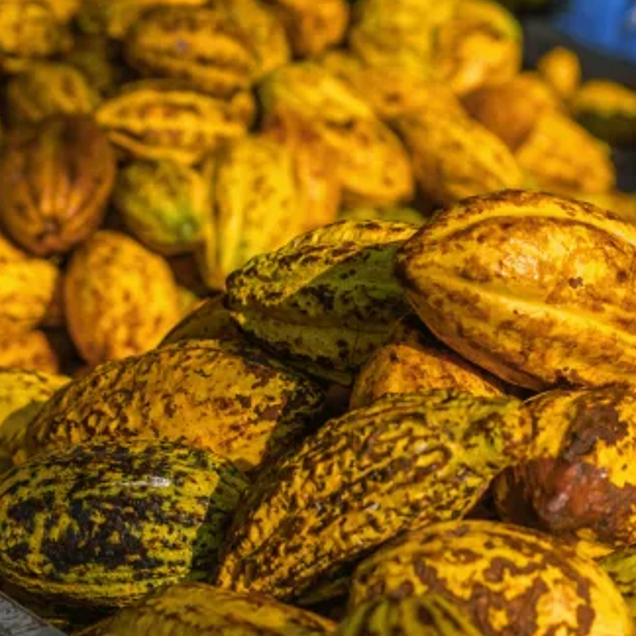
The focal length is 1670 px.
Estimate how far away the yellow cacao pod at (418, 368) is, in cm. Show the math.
Edge pixels: (349, 399), (504, 388)
Actual span ≈ 20.3 cm
Span in the image = √((504 - 349)² + (399 - 388)²) = 155 px
Distance from the camera = focal length · actual span / span in the image = 1670 · 20.3 / 155 = 218.7 cm
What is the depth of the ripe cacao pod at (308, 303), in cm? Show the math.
Edge pixels: (224, 301), (407, 303)
Actual span ≈ 26.3 cm
Span in the image = √((407 - 224)² + (303 - 301)²) = 183 px
Distance from the camera = focal length · actual span / span in the image = 1670 · 26.3 / 183 = 240.0 cm
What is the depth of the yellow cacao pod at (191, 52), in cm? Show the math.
Edge pixels: (125, 35), (259, 69)
Actual span ≈ 31.1 cm
Span in the image = √((259 - 125)² + (69 - 35)²) = 138 px
Distance from the camera = focal length · actual span / span in the image = 1670 · 31.1 / 138 = 376.4 cm
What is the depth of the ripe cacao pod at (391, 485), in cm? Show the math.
Edge pixels: (217, 580), (521, 402)
Actual span ≈ 40.9 cm
Span in the image = √((521 - 217)² + (580 - 402)²) = 352 px
Distance from the camera = focal length · actual span / span in the image = 1670 · 40.9 / 352 = 194.0 cm
